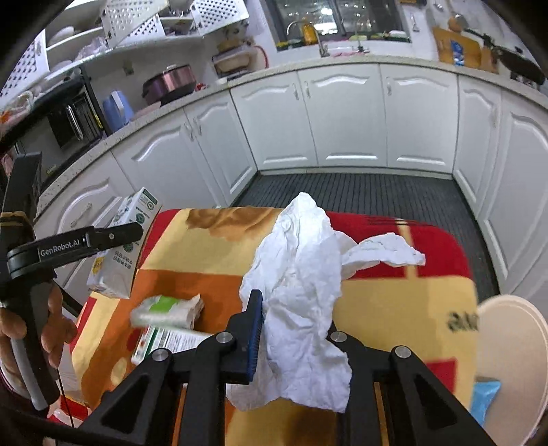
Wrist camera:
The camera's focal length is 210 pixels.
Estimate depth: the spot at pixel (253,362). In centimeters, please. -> 7.0 cm
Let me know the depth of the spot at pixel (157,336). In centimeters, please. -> 17.0 cm
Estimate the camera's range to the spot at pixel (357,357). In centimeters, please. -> 6.6 cm
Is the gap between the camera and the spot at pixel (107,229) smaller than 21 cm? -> yes
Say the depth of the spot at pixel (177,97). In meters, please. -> 0.849 m
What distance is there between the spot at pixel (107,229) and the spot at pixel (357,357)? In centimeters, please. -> 19.3 cm
